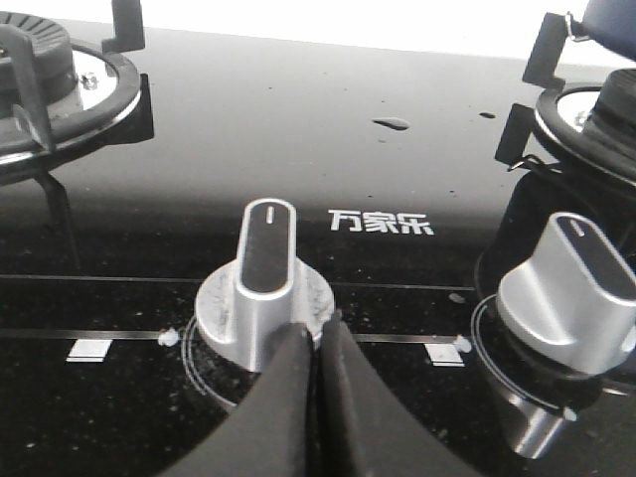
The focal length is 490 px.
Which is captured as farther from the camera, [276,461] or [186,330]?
[186,330]

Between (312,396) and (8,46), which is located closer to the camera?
(312,396)

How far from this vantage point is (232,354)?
145mm

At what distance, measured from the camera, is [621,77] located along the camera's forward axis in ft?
1.030

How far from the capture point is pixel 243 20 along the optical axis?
518 mm

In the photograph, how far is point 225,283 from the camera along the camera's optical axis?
161mm

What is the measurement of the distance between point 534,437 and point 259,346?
0.281 ft

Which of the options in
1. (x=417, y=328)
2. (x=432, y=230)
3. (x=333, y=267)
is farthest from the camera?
(x=432, y=230)

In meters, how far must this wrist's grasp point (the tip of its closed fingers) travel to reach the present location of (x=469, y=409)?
0.064

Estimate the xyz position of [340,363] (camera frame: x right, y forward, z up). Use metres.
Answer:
(0.004, 0.090, -0.027)

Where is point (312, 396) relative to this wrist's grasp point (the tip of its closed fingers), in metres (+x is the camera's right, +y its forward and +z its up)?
(-0.001, -0.020, -0.002)

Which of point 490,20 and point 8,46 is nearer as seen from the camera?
point 8,46

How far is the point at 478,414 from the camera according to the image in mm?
150

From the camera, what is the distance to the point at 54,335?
0.520 ft

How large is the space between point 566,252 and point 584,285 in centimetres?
1.3

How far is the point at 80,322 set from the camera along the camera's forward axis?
0.164 meters

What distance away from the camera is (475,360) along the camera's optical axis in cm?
16.7

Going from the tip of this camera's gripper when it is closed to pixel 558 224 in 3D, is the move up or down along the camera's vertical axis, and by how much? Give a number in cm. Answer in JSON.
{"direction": "up", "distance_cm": 3.1}

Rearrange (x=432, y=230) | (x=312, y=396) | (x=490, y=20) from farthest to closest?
(x=490, y=20) > (x=432, y=230) > (x=312, y=396)

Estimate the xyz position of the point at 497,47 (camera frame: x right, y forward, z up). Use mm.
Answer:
(197, 543, 189)

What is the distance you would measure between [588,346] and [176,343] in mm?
127

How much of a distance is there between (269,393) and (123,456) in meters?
0.074

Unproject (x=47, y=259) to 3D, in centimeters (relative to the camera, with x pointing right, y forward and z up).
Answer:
(-10.2, 18.6, -1.5)

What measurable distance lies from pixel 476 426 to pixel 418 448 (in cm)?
9.2

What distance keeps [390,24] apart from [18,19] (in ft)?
1.158

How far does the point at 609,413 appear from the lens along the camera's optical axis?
0.156m

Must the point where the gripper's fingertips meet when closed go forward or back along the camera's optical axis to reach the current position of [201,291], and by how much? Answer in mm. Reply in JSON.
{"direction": "forward", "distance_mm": 44}
